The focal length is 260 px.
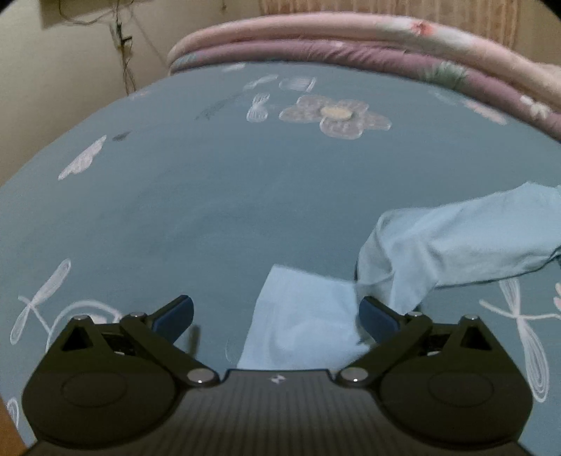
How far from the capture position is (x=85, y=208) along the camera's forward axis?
0.257 metres

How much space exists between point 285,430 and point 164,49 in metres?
1.906

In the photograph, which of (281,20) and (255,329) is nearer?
(255,329)

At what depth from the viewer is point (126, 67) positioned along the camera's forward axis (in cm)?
106.7

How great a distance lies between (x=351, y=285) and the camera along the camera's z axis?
0.170m

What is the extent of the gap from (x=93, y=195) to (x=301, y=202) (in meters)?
0.262

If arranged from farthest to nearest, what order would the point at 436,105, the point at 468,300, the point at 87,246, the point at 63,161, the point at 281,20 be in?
the point at 281,20, the point at 436,105, the point at 63,161, the point at 87,246, the point at 468,300

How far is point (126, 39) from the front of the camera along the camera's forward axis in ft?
3.165

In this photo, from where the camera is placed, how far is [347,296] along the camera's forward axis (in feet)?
0.545

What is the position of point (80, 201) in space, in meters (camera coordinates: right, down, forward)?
(-0.262, -0.048, 0.269)

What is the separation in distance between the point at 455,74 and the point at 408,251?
29.82 inches

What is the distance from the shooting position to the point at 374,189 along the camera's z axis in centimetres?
24.2

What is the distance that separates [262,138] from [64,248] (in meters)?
0.278

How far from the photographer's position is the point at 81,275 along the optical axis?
0.623ft

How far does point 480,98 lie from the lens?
532mm

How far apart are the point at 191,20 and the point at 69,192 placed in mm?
1886

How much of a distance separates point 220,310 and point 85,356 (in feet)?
0.371

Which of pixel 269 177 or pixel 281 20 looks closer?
pixel 269 177

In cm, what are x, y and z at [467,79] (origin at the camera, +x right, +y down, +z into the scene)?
(57.0, -47.4, 52.2)

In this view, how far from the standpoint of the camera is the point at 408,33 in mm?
527

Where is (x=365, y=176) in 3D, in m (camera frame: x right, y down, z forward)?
(0.091, -0.063, 0.257)

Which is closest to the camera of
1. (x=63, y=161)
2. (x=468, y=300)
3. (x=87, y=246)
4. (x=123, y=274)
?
(x=468, y=300)

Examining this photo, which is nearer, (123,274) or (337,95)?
(123,274)
